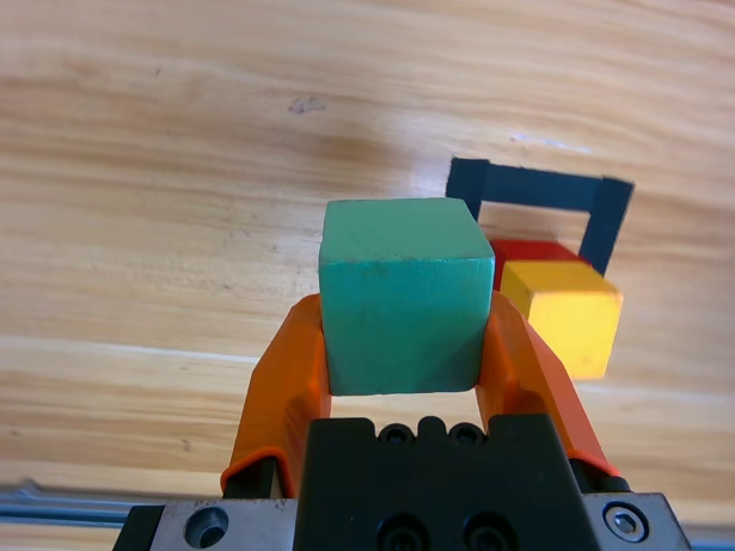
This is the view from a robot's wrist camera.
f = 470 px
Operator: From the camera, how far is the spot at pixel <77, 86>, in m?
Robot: 0.224m
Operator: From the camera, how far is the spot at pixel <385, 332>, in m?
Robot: 0.111m
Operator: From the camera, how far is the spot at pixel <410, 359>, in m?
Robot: 0.115m
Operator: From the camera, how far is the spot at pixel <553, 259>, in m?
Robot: 0.234m
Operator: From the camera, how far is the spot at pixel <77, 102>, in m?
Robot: 0.226m
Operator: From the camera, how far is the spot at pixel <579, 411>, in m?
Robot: 0.090m
